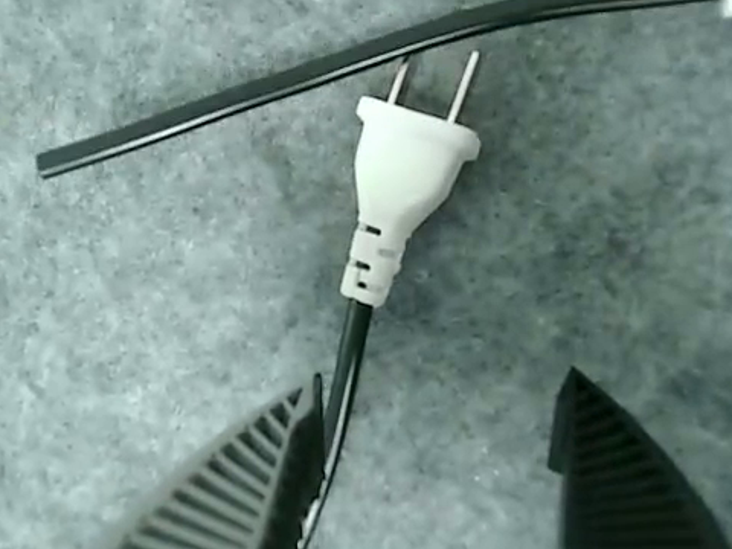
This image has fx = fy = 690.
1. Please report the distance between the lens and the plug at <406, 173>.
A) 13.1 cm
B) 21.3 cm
A
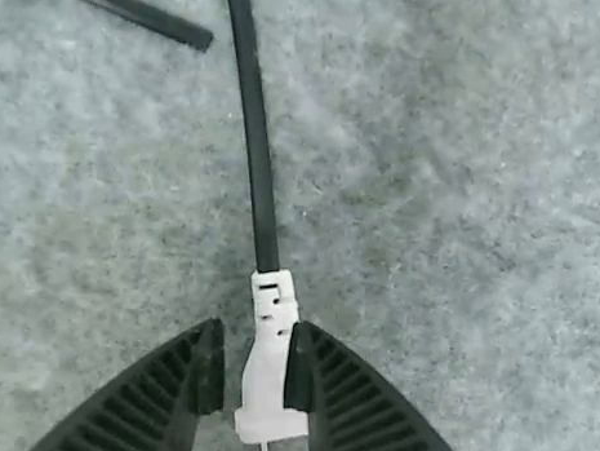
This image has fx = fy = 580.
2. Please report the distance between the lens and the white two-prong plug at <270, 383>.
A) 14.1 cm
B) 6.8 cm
A
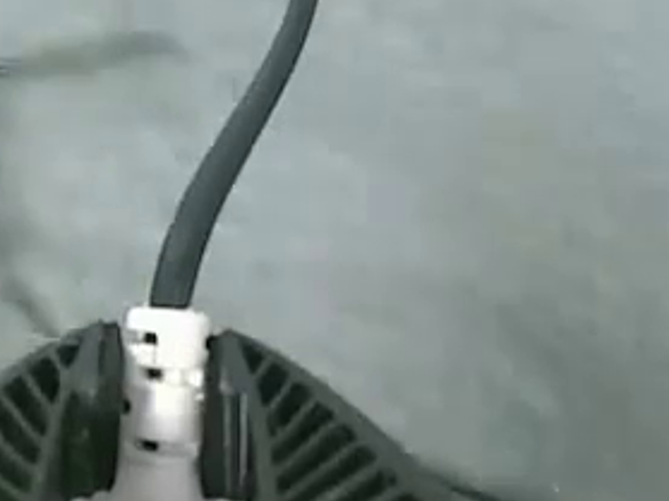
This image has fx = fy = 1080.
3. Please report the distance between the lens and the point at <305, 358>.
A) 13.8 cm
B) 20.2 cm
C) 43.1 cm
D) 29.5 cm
D
